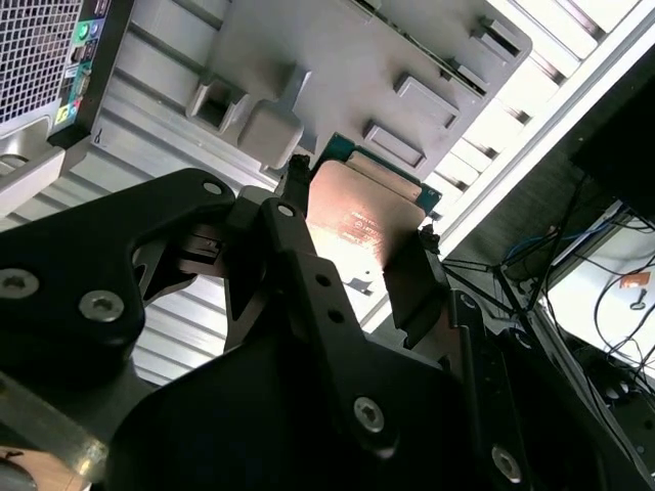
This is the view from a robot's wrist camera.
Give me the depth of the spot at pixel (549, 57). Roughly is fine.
The depth is 33 cm.
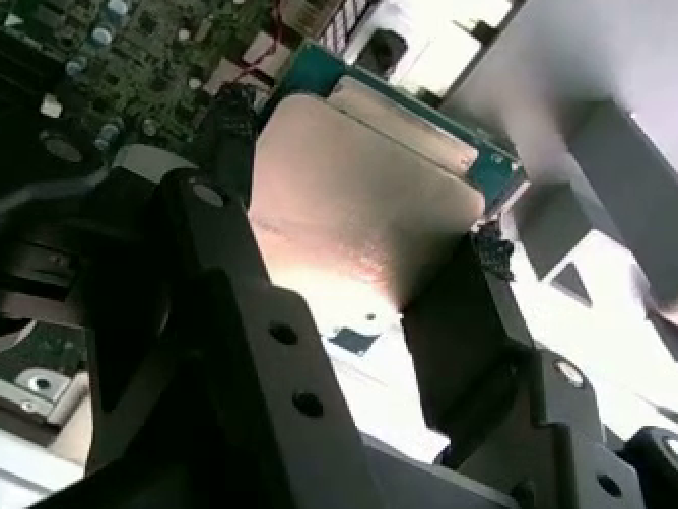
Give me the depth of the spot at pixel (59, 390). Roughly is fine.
The depth is 26 cm.
